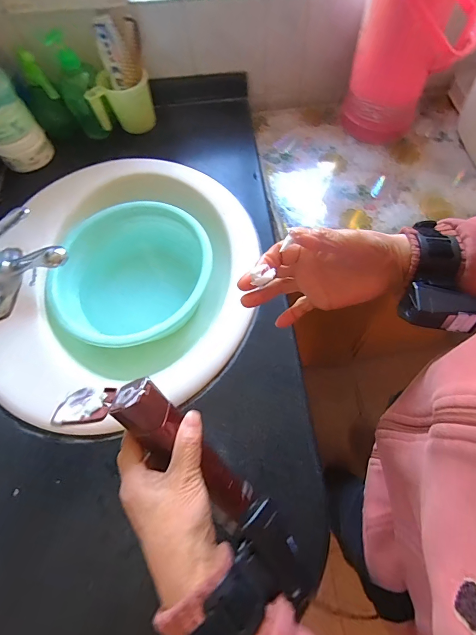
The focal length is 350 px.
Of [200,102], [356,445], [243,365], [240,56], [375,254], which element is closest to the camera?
[375,254]

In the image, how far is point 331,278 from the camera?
323mm

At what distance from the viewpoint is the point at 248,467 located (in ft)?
1.533

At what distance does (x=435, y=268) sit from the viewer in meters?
0.295

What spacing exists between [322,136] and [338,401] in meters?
0.852

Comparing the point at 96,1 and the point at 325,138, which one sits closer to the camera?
the point at 96,1

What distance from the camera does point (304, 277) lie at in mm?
327

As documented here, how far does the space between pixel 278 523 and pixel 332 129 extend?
28.85 inches

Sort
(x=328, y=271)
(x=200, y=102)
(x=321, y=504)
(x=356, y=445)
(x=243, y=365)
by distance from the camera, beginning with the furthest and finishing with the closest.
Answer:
(x=356, y=445), (x=200, y=102), (x=243, y=365), (x=321, y=504), (x=328, y=271)

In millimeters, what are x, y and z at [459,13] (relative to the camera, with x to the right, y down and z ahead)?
(384, -526, 518)

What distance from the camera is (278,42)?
617mm

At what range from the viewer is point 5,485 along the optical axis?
48.9cm

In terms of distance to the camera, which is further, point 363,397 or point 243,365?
point 363,397

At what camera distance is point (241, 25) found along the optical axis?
600 mm

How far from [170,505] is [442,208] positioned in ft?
2.131

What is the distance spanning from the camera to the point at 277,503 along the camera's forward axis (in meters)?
0.447

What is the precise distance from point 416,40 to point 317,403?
3.356 ft

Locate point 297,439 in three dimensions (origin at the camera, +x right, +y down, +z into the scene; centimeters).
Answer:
(8.3, 15.8, 48.3)

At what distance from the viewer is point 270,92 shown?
0.723 m

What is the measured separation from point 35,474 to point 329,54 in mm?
841

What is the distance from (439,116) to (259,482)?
0.825 meters

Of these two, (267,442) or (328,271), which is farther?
(267,442)

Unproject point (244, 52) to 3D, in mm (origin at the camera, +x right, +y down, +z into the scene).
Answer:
(14, -525, 640)
